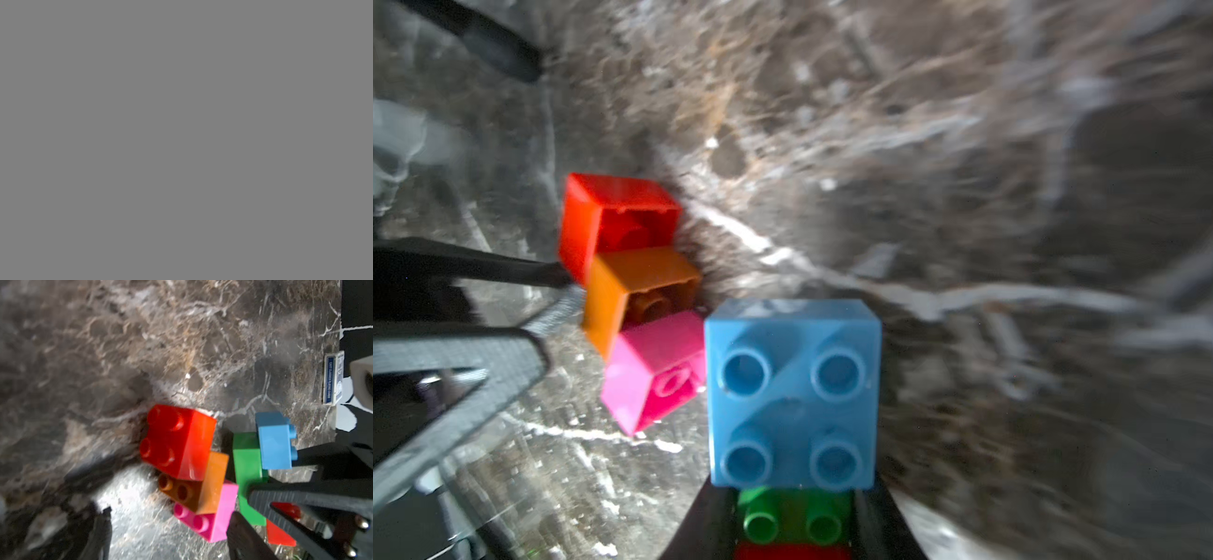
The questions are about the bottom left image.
(1) Tell me the sideways distance I'd have to cover to line up with the long green brick at (246, 463). In cm, please. A rough figure will do. Spell it out.
Solution: right: six centimetres
(2) How far in front of the end effector tip, along its axis, is the long green brick at (246, 463) in cm? A rough figure will do. Spell it out.
Solution: five centimetres
